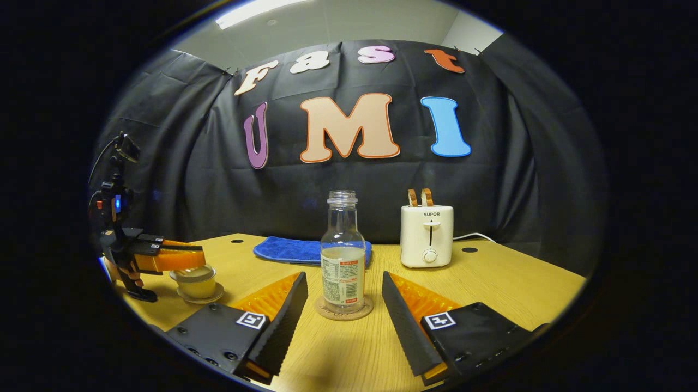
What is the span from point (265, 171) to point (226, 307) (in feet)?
2.42

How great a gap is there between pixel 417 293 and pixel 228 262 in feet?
1.57

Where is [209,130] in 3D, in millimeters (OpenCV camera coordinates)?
(-911, -518, 774)

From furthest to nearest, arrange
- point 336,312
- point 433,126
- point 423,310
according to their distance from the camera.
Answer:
point 433,126, point 336,312, point 423,310

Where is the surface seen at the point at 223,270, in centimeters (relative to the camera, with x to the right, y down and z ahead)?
(-30.6, 19.4, 30.9)

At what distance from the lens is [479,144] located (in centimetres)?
49.6

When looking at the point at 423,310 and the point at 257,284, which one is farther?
the point at 257,284

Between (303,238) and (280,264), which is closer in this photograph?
(280,264)

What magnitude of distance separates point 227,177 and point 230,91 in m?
0.78

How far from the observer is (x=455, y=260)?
0.38 metres

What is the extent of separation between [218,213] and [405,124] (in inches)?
41.66

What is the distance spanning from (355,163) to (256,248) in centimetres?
46.7

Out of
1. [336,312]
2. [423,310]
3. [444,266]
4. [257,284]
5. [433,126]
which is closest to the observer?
[423,310]

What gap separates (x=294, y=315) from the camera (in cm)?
9.0

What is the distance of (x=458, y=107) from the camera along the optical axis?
1.651 feet

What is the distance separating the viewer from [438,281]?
28.5cm

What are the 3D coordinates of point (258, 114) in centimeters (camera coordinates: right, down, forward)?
(-45.1, -48.8, 67.9)

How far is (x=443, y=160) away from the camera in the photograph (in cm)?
54.1

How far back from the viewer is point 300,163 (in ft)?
2.17

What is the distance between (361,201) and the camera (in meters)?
0.62

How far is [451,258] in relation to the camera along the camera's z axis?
1.285 feet

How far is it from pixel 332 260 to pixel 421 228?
23.6 cm

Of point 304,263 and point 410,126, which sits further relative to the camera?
point 410,126
